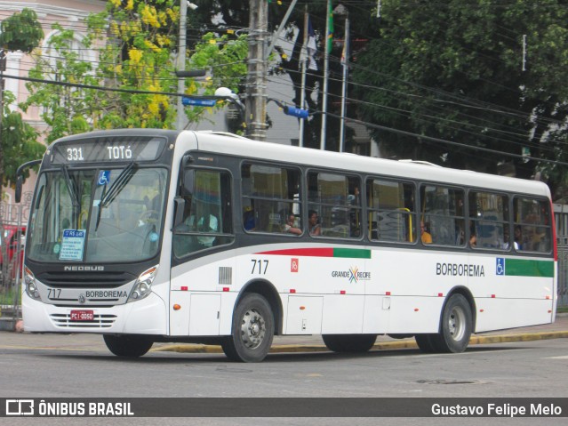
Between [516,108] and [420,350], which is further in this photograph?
[516,108]

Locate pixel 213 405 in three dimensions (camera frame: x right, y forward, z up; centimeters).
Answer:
(-64, 1031, -174)

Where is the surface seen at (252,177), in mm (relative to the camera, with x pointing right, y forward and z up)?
(-449, 15953, 498)

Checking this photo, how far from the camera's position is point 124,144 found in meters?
15.3

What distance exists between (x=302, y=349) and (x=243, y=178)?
5524mm

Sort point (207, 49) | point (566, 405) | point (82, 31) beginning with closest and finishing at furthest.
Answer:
point (566, 405), point (207, 49), point (82, 31)

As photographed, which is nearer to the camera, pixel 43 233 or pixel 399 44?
pixel 43 233

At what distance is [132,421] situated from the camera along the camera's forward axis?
29.7 feet

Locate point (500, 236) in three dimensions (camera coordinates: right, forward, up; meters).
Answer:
(4.07, 21.38, -0.43)

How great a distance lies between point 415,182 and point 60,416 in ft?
36.5

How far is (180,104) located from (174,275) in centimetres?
1766

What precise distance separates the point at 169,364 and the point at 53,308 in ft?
5.56

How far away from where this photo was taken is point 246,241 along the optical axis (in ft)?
51.5

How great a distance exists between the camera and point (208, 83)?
3241cm

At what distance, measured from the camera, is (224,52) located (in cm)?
3244

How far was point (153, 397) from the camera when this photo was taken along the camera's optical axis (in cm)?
1055

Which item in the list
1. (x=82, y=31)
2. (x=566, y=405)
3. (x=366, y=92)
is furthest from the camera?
(x=82, y=31)

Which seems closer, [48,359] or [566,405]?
[566,405]

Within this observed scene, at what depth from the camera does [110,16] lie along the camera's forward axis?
33373 mm

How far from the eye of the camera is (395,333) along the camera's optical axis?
1886 centimetres

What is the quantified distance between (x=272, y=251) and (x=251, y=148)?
1489 mm

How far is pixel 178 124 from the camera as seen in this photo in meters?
30.3

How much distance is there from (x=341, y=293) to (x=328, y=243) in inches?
32.6
